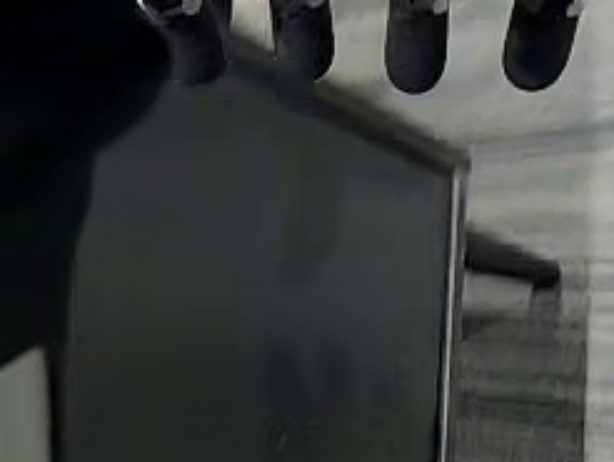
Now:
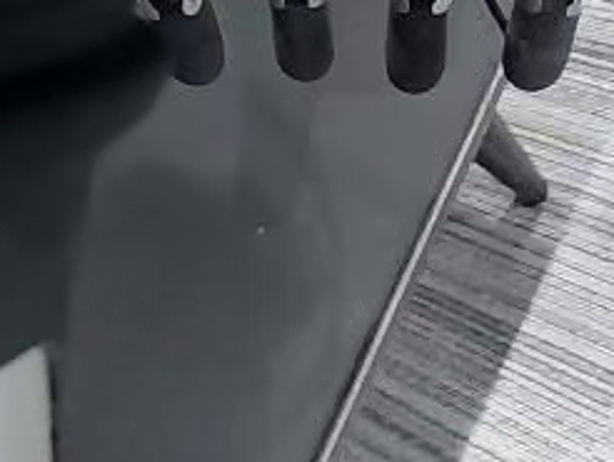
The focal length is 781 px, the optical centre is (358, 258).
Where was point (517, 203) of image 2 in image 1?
[537, 289]
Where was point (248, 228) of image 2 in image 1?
[293, 425]
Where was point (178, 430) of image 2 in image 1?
out of view
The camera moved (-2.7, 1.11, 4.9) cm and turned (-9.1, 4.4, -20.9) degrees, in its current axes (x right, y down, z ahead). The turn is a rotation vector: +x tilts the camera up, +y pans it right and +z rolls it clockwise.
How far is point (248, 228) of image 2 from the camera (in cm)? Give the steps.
In image 1: (293, 425)
Lens distortion: small
Corrected for the turn = (293, 425) rotated by (9.1, -4.4, 20.9) degrees = (202, 258)
Shift in x = 202 - 248 = -46 px
Pixels from centre = 202 - 358 = -156 px
Depth = (focal length × move right - pixels from centre × move ahead) / shift = (781 × (-2.7) - (-156) × 4.9) / (-46) = (-2108.7 - (-764.4)) / (-46) = -1344.3 / (-46) = 29.2 cm
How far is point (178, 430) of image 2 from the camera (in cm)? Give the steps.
In image 1: out of view, so can't triangulate
Depth by eye ≈ 30.4 cm
